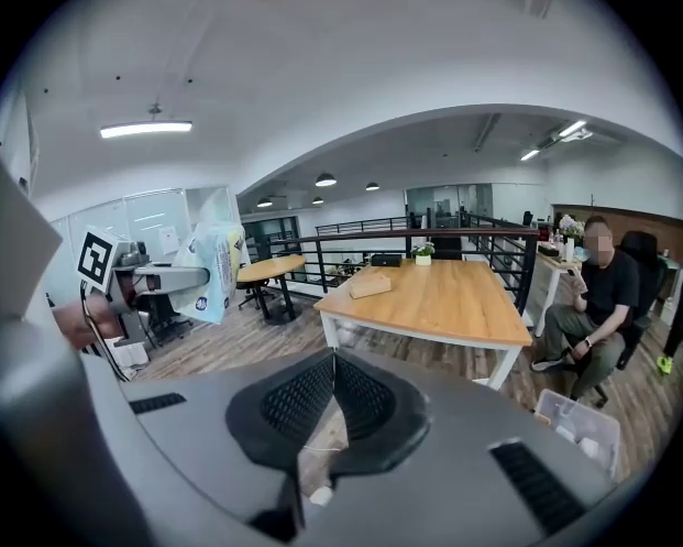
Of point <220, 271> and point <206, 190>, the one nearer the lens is point <220, 271>.
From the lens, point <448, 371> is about 1.1 m away.
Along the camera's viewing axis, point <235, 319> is 2.3 m out.
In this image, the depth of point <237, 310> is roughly 2.6 m.
